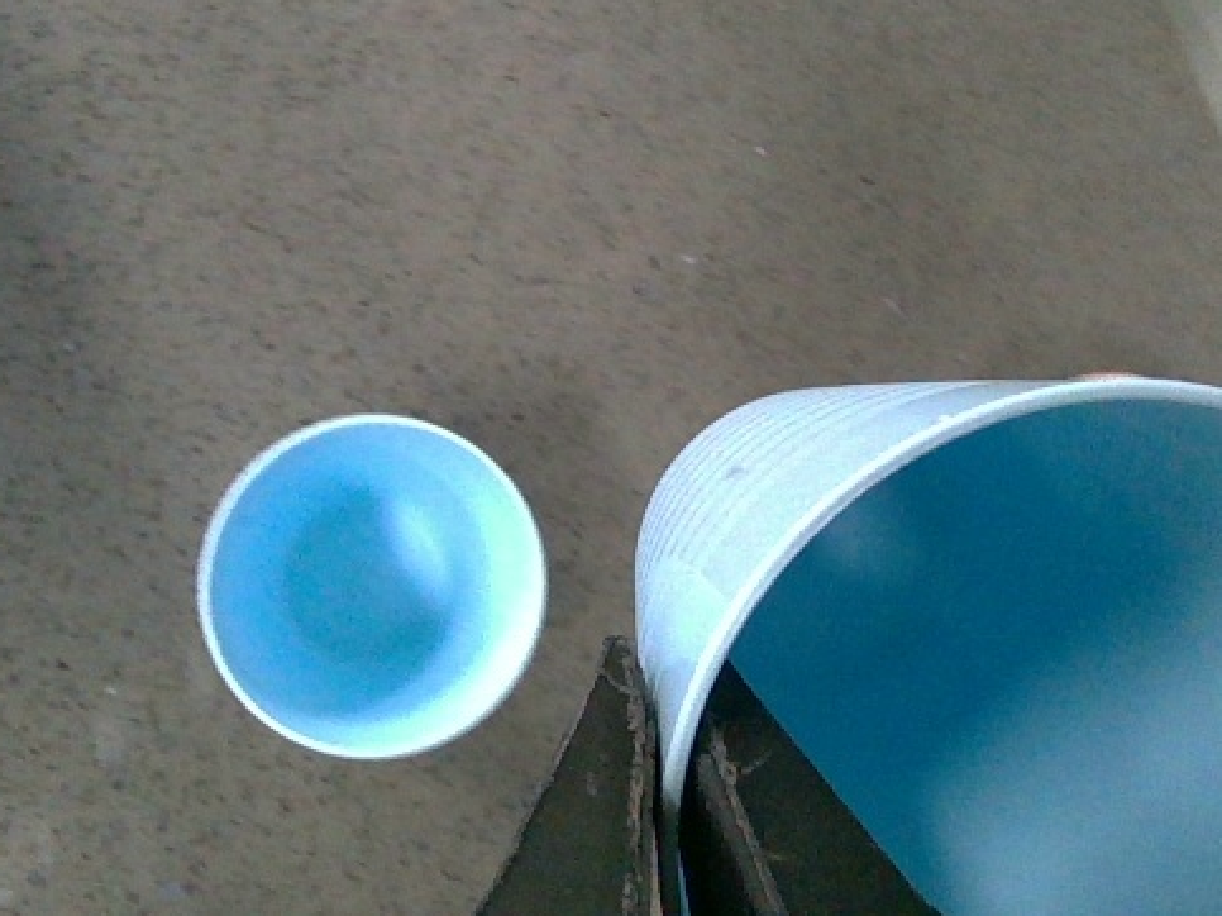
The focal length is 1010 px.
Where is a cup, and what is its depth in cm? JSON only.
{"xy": [375, 563], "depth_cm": 29.4}
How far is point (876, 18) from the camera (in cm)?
37.9
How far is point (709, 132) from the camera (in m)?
0.35
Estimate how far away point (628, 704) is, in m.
0.09
